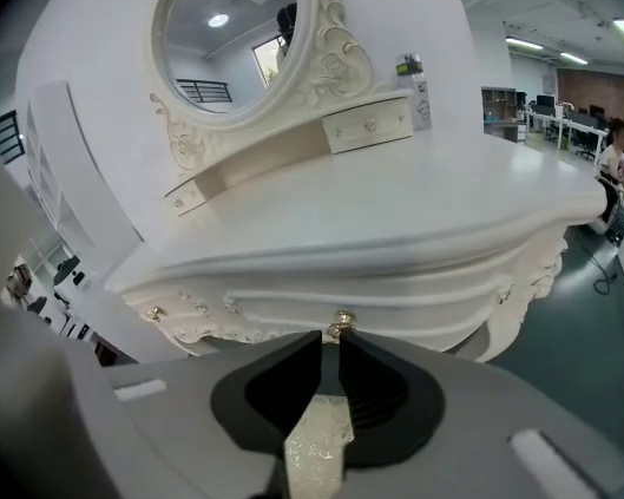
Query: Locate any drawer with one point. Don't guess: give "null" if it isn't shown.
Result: (362,291)
